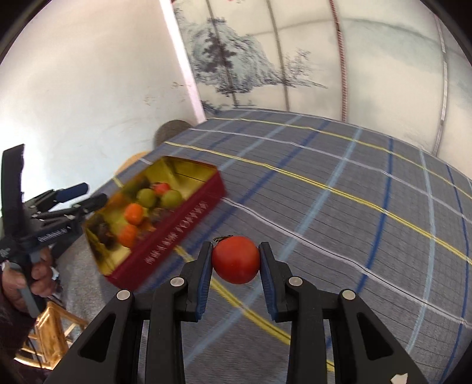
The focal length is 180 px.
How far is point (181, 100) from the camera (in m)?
1.60
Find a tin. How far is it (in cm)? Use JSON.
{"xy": [177, 227], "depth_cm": 24.1}
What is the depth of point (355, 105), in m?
0.61
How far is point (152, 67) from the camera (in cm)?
123.2
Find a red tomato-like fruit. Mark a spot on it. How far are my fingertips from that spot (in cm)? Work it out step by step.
Where the fingertips would meet: pixel (236, 250), depth ≈ 12.9 cm
Red tomato-like fruit: pixel (236, 259), depth ≈ 10.4 cm
Ahead = object depth - fingertip depth = 10.4 - 12.9 = -2.5 cm
Right of the fingertips ≈ 0.0 cm
Down from the fingertips ≈ -0.2 cm
Total distance = √(ahead² + right² + down²) = √((-2.5)² + 0.0² + (-0.2)²) = 2.5 cm
